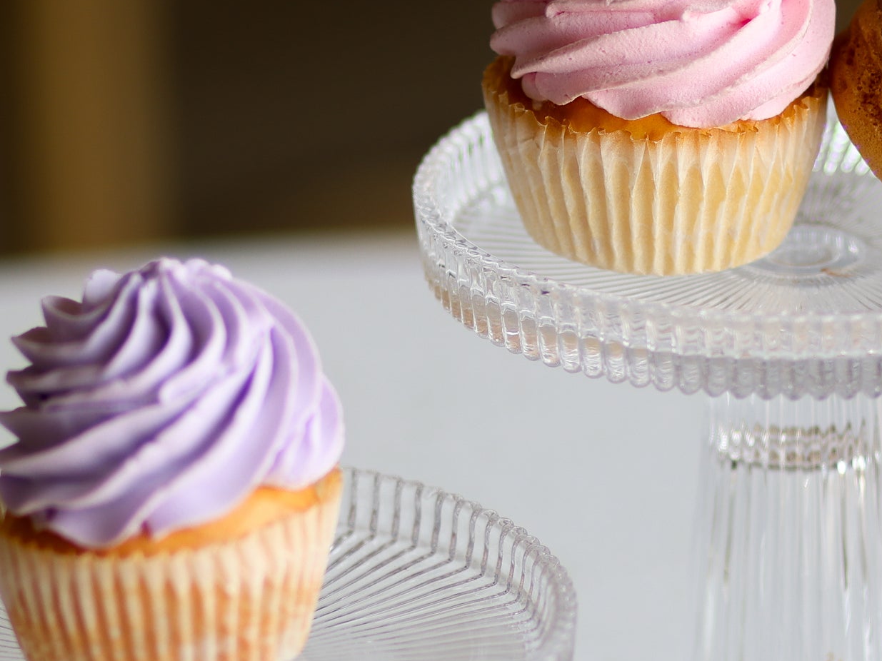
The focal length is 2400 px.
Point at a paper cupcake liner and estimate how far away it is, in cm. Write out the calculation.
Pixel: (658, 185)
Edge pixels: (509, 182), (803, 188)
Span in pixels = sqrt((803 - 509)^2 + (188 - 182)^2) = 294 px
Physical span ≈ 5.9 cm
Distance = focal length * physical span / span in pixels = 2400 * 5.9 / 294 = 48.2 cm
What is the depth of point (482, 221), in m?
0.521
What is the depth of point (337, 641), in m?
0.443
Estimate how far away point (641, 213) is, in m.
0.481
